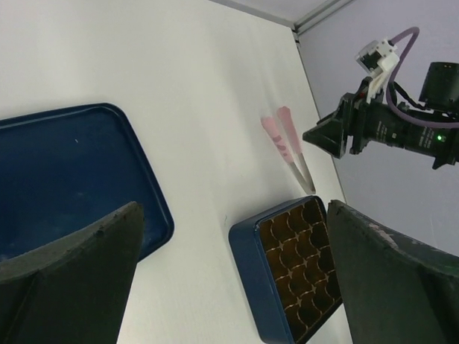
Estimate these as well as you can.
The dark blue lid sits 266 mm from the gripper's fingertips.
